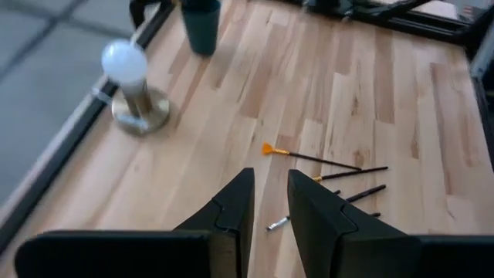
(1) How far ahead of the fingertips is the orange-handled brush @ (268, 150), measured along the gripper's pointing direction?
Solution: The orange-handled brush @ (268, 150): 315 mm.
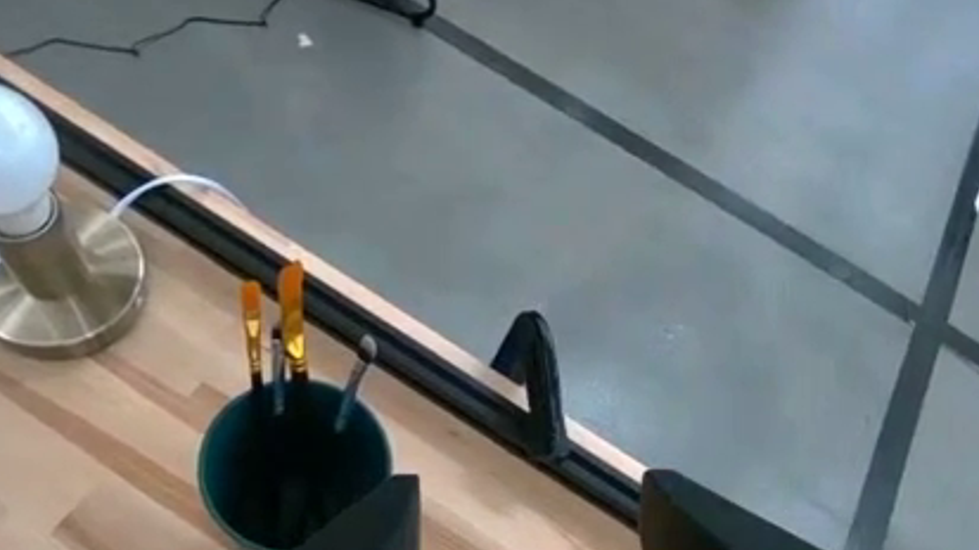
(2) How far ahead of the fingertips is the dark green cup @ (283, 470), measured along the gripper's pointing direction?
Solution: The dark green cup @ (283, 470): 222 mm.
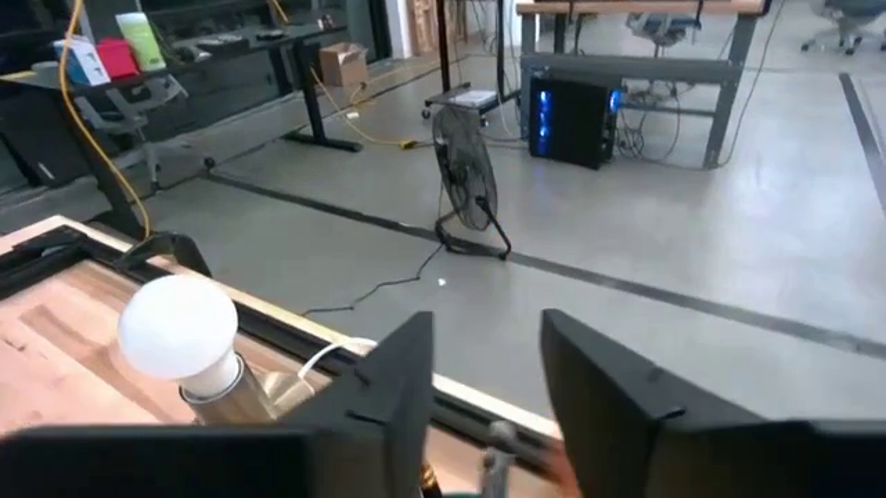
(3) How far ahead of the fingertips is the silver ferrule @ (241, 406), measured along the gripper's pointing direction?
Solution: The silver ferrule @ (241, 406): 134 mm.
